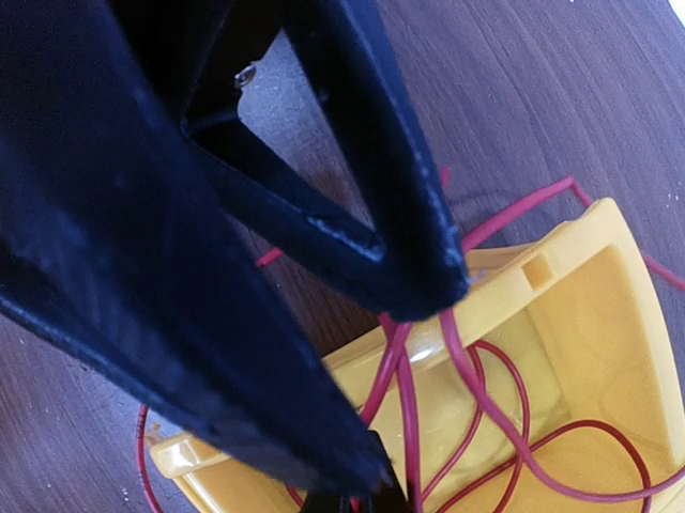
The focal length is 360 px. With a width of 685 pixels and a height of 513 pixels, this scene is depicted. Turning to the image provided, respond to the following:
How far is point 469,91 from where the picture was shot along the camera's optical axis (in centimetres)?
16.0

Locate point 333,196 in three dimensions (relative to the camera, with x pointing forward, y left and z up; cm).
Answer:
(15.6, 0.6, 2.5)

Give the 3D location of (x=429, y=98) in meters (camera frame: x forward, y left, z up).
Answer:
(0.159, -0.039, 0.074)

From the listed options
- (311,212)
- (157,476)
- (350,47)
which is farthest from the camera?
(157,476)

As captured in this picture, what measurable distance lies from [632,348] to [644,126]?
0.536ft

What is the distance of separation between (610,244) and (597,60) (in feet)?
0.550

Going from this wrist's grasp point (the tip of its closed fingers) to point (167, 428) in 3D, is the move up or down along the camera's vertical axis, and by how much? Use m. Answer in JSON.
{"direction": "down", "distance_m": 0.028}

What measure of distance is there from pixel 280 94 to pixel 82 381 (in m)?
0.179

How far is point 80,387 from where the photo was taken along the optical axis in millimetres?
148

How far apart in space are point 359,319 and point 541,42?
0.183 meters

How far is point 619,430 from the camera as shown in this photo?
0.111m

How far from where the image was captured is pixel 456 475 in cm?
15.0

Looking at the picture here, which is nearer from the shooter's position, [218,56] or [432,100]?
[218,56]

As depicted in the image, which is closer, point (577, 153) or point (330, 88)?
point (330, 88)

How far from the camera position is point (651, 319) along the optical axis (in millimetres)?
77

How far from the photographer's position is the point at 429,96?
0.522ft

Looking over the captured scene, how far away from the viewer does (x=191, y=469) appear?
0.246 ft

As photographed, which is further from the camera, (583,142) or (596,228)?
(583,142)

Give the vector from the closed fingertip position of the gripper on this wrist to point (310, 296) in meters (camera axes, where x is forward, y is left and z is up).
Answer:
(0.062, 0.017, 0.037)

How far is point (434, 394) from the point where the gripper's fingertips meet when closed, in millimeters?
70

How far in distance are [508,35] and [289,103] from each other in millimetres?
127

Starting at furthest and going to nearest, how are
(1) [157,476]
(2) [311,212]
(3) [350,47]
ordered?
(1) [157,476]
(2) [311,212]
(3) [350,47]

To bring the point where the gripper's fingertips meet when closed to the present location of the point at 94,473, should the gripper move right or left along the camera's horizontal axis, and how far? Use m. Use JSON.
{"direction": "left", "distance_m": 0.147}

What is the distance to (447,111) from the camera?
15.9 centimetres

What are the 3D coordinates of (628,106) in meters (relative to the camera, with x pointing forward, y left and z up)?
(0.163, -0.172, 0.091)

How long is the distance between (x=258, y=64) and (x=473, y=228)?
0.129 m

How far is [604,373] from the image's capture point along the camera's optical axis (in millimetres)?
108
